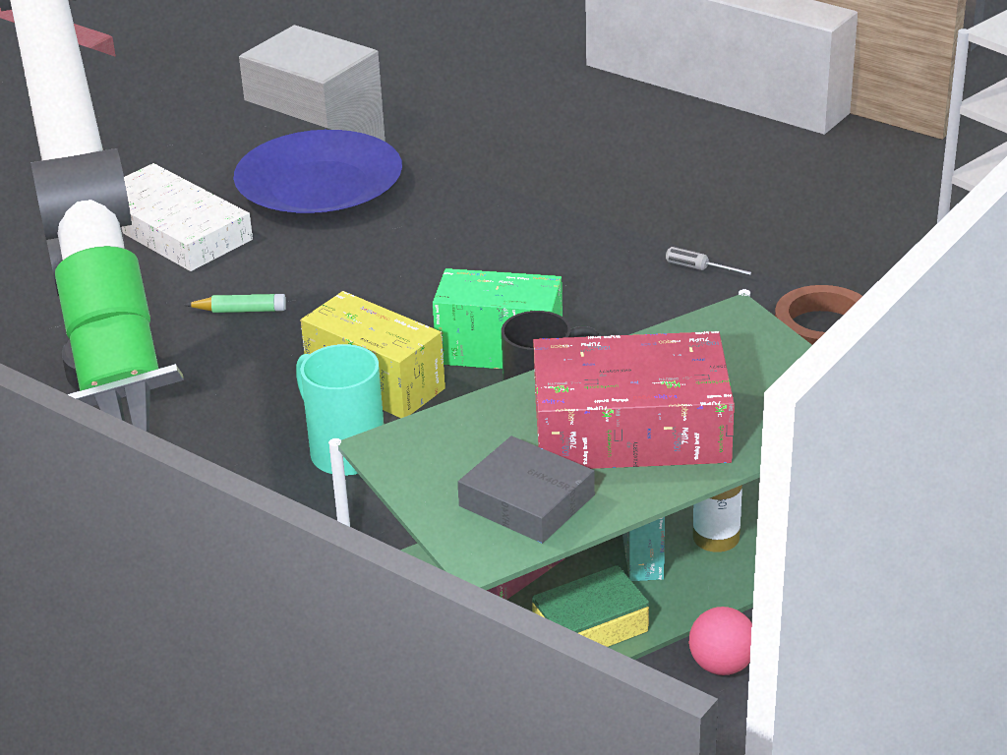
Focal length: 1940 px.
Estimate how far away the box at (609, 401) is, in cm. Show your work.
Real size ≈ 16.1 cm
Opposite edges: (536, 405), (732, 396)
Size in pixels = √((732 − 536)² + (405 − 396)²) = 196 px
Distance from the camera = focal length × real size / size in pixels = 1940 × 16.1 / 196 = 159.4 cm
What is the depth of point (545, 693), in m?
1.242
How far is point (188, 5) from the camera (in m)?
4.909
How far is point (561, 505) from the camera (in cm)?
154.9
